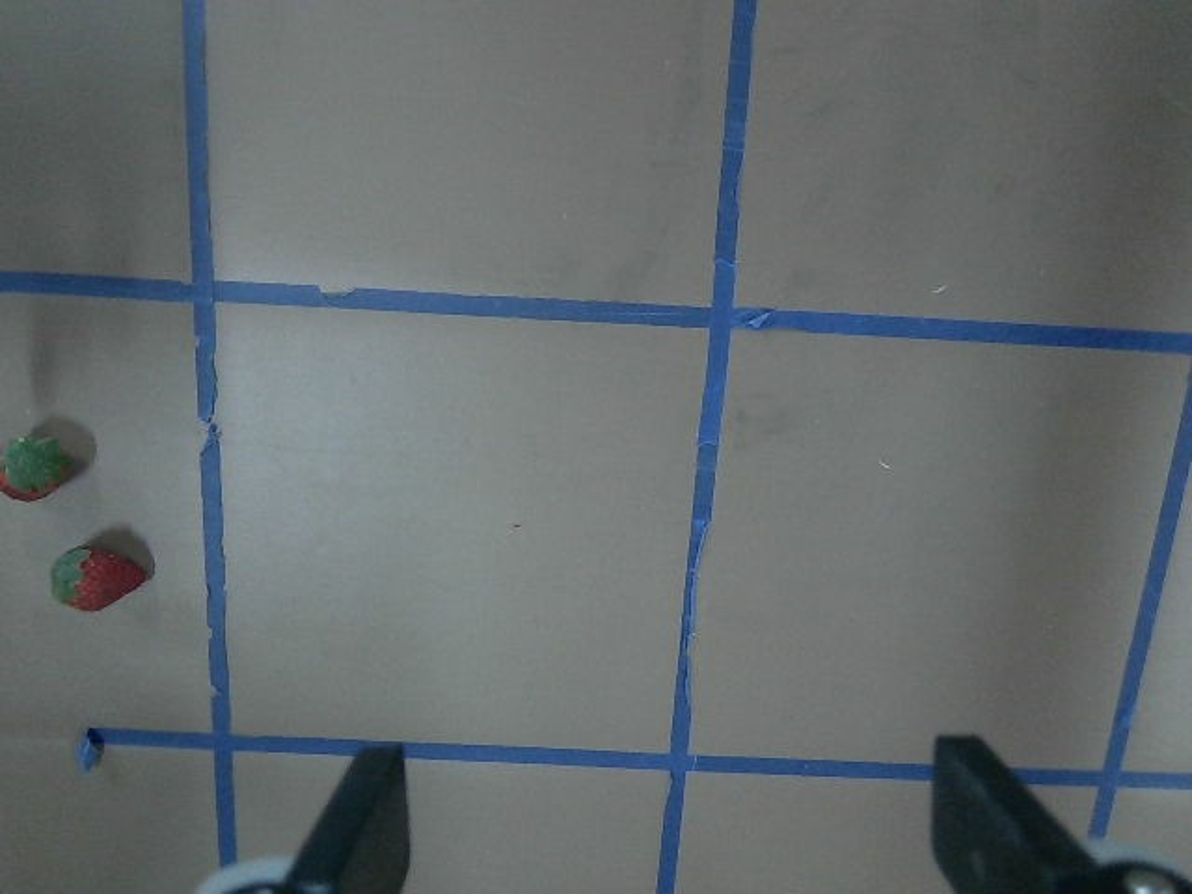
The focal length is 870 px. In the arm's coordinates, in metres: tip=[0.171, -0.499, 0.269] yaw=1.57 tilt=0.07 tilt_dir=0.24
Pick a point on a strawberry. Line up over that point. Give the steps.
Strawberry: at (88, 578)
Going straight down, the gripper lands at: (620, 476)
Offset right in the image ≈ -0.251 m
Offset up in the image ≈ -0.036 m
Image right, in the arm's axes = (cos(yaw), sin(yaw)) = (cos(1.57), sin(1.57)) = (0.001, 1.000)
Image up, in the arm's axes = (-sin(yaw), cos(yaw)) = (-1.000, 0.001)
Move = offset right × image right + offset up × image up = -0.251 × (0.001, 1.000) + (-0.036) × (-1.000, 0.001) = (0.036, -0.251) m
Goal = tip + move = (0.171, -0.499) + (0.036, -0.251) = (0.207, -0.750) m
Distance to move = √(0.036² + (-0.251)²) = 0.254 m
Lined up to begin with (within 0.02 m)? 0.254 ≥ 0.02, so no
